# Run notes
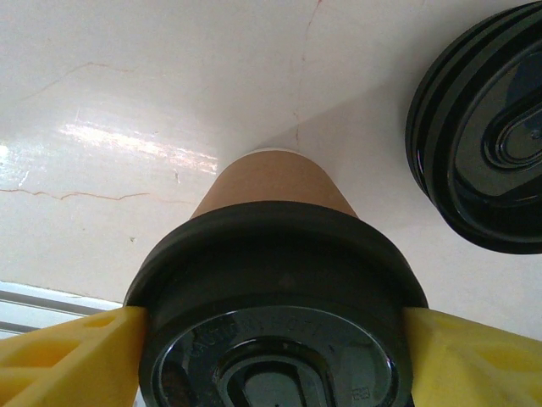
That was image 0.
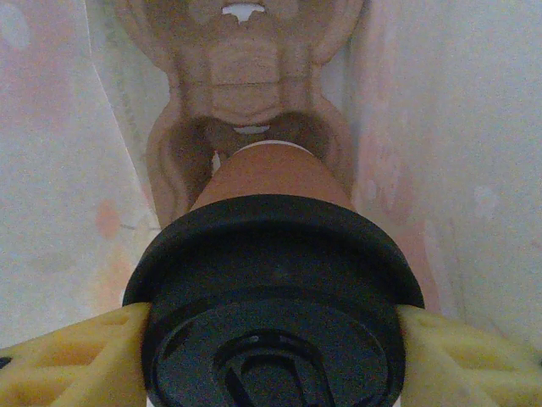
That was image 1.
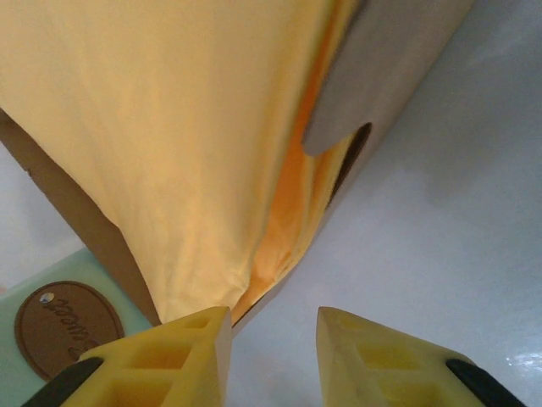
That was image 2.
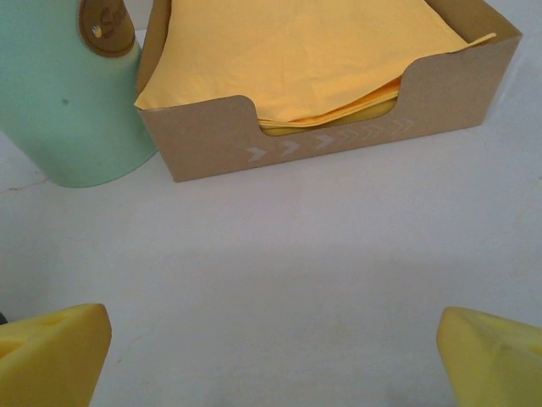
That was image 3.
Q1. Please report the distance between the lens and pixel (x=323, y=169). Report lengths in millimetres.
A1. 209 millimeters.

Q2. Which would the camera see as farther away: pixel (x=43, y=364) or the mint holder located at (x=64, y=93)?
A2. The mint holder located at (x=64, y=93).

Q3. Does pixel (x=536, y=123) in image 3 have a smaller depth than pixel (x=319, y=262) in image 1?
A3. No.

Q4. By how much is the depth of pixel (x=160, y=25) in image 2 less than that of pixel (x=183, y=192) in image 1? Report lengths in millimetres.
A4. 96 millimeters.

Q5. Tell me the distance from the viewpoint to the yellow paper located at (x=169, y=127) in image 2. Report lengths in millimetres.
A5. 104 millimeters.

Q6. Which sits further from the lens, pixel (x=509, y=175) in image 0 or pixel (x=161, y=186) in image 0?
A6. Pixel (x=161, y=186) in image 0.

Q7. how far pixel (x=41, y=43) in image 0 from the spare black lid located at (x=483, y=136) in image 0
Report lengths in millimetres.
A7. 186 millimeters.

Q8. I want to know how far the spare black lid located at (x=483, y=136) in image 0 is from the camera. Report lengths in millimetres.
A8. 131 millimeters.

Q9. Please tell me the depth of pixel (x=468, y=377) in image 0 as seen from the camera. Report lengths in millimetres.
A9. 64 millimeters.

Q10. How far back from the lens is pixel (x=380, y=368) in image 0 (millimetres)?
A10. 81 millimeters.

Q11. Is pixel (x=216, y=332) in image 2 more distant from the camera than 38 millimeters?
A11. Yes.

